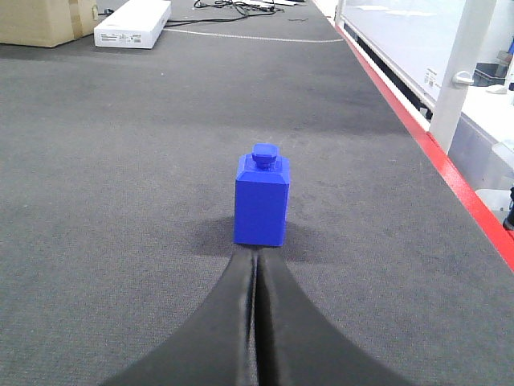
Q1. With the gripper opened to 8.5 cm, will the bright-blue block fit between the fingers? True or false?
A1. True.

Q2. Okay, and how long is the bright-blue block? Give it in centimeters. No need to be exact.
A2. 9 cm.

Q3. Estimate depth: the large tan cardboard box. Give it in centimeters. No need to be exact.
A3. 95 cm.

